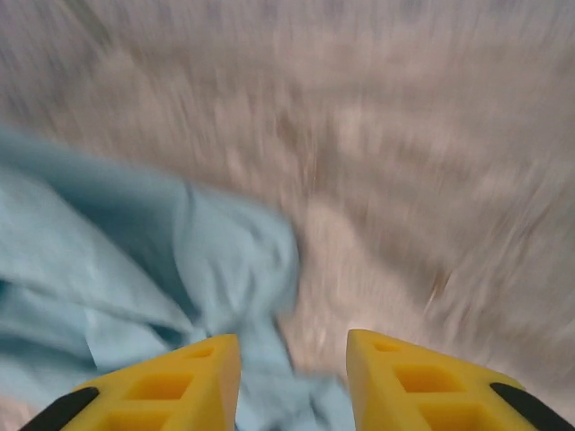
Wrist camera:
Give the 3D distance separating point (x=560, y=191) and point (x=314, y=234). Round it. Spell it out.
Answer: twenty-four centimetres
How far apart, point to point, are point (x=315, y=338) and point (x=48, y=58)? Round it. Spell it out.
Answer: seventy-six centimetres
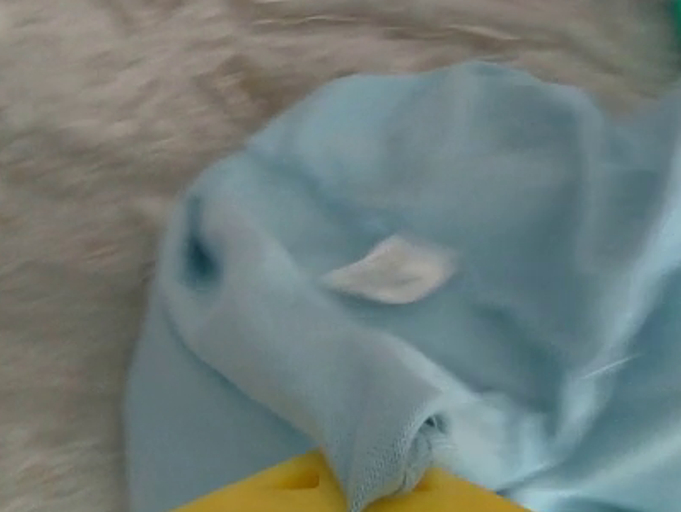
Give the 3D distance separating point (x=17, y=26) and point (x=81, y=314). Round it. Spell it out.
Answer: thirteen centimetres
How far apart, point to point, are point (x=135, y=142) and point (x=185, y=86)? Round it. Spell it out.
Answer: four centimetres
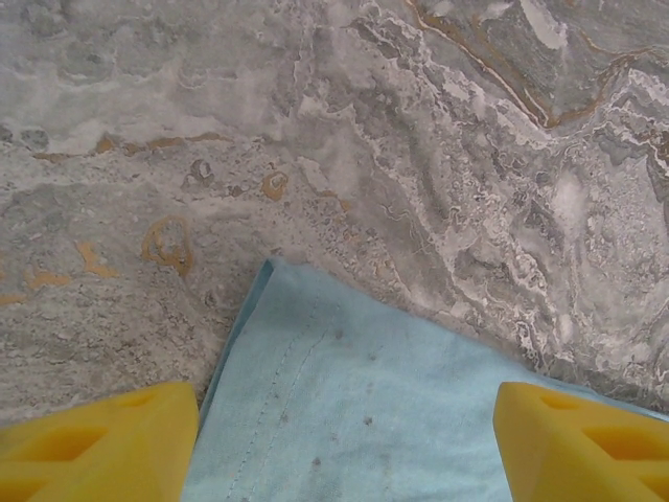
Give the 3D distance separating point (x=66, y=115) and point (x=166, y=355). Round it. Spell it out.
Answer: seven centimetres
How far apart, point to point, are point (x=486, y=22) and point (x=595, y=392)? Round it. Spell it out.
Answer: fourteen centimetres
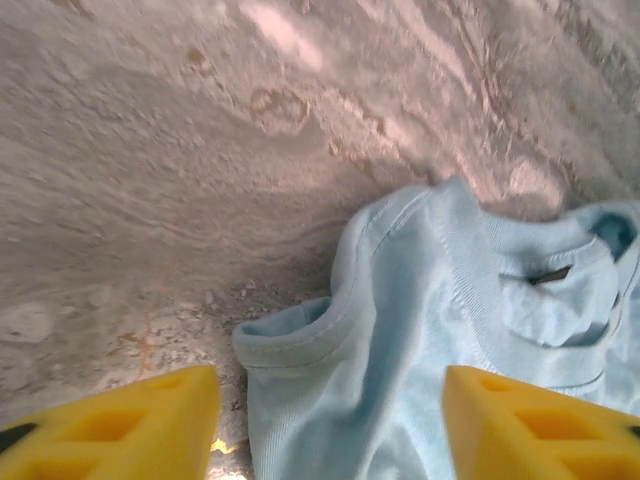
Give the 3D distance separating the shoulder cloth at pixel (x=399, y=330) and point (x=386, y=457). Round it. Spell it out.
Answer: four centimetres
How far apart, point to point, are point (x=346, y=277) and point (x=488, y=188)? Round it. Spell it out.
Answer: ten centimetres
